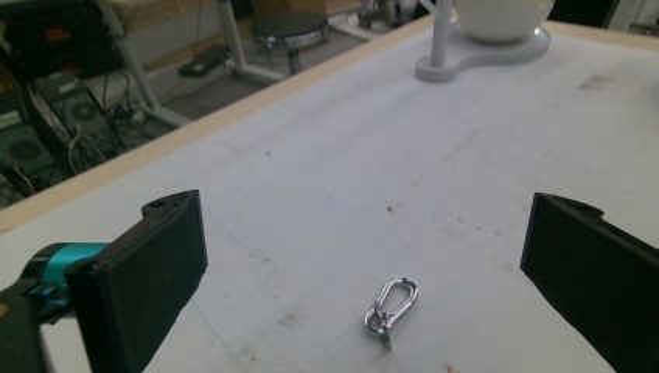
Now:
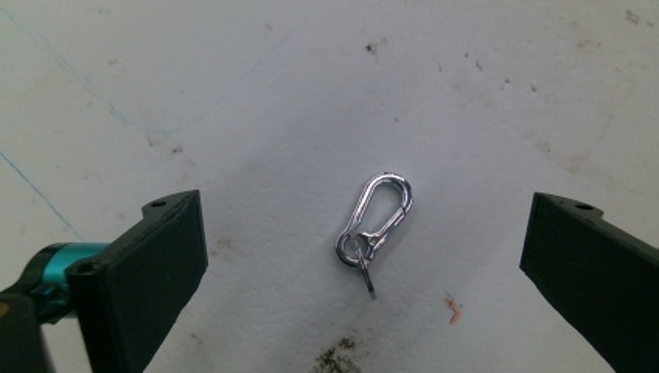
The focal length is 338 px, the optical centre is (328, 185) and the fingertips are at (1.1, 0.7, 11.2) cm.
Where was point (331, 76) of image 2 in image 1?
[365, 223]
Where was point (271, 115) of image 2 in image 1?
[326, 242]
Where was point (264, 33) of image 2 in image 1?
[326, 200]
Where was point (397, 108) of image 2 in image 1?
[407, 241]
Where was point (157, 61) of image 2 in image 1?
[262, 212]
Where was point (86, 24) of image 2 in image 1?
[225, 193]
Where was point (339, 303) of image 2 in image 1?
[366, 363]
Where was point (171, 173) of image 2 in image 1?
[261, 272]
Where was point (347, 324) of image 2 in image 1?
out of view
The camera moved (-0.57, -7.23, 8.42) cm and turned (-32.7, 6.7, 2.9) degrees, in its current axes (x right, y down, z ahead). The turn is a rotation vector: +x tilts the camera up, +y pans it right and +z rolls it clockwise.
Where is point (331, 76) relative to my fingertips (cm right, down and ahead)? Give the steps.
Same point in image 1: (365, 223)
Lens distortion: small
Corrected for the turn = (365, 223) rotated by (32.7, -6.7, -2.9) degrees = (323, 17)
Parallax in y = 17 - 76 = -59 px
Pixels from centre = 17 - 185 = -168 px
Depth = (focal length · move down - pixels from centre · move ahead) / parallax = (338 · (-7.23) - (-168) · 8.42) / (-59) = (-2443.74 - (-1414.56)) / (-59) = -1029.18 / (-59) = 17.4 cm
Right of the camera = (x - centre x) · depth / focal length = (331 - 328) · 17.4 / 338 = 0.2 cm
Down from the camera = (y - centre y) · depth / focal length = (76 - 185) · 17.4 / 338 = -5.6 cm
Offset = (right, down, depth) - fingertips = (0.2, -5.6, 17.4) - (1.1, 0.7, 11.2) = (-0.9, -6.3, 6.2) cm
Between the fingers? no
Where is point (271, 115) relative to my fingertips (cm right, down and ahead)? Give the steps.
Same point in image 1: (326, 242)
Lens distortion: small
Corrected for the turn = (326, 242) rotated by (32.7, -6.7, -2.9) degrees = (281, 41)
Parallax in y = 41 - 115 = -74 px
Pixels from centre = 41 - 185 = -144 px
Depth = (focal length · move down - pixels from centre · move ahead) / parallax = (338 · (-7.23) - (-144) · 8.42) / (-74) = (-2443.74 - (-1212.48)) / (-74) = -1231.26 / (-74) = 16.6 cm
Right of the camera = (x - centre x) · depth / focal length = (271 - 328) · 16.6 / 338 = -2.8 cm
Down from the camera = (y - centre y) · depth / focal length = (115 - 185) · 16.6 / 338 = -3.4 cm
Offset = (right, down, depth) - fingertips = (-2.8, -3.4, 16.6) - (1.1, 0.7, 11.2) = (-3.9, -4.1, 5.4) cm
Between the fingers? no
